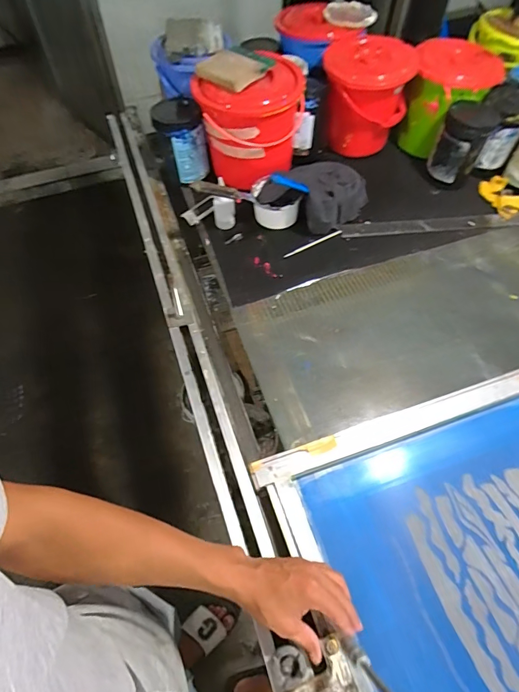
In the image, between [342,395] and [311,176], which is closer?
[342,395]

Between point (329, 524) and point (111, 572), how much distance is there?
1.004 feet

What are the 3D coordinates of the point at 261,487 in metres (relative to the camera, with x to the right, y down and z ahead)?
(0.003, 0.207, 0.586)

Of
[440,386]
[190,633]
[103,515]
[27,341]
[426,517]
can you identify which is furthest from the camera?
[27,341]

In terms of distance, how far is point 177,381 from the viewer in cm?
158.0

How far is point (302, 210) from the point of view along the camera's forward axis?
858 millimetres

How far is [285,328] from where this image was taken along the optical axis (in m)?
0.76

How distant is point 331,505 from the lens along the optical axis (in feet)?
1.95

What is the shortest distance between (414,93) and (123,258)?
1.38 m

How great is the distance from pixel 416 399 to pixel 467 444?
0.10 m

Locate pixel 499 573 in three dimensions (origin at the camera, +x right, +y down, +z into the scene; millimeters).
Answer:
(324, 308, 540)

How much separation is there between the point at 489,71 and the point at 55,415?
162.9 centimetres

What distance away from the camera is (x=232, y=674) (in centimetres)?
110.1

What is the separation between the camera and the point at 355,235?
88.8 centimetres

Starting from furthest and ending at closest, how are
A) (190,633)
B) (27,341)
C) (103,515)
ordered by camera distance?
1. (27,341)
2. (190,633)
3. (103,515)

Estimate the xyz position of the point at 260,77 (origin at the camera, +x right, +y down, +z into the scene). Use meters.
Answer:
(0.002, -0.530, 0.789)

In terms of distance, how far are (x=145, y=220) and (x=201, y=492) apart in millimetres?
922

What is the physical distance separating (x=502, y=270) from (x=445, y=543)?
1.838 ft

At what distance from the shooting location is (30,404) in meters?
1.47

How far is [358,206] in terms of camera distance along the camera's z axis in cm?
89.0

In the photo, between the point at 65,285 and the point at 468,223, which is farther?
the point at 65,285

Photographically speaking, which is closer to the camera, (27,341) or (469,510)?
(469,510)

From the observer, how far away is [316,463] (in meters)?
0.61
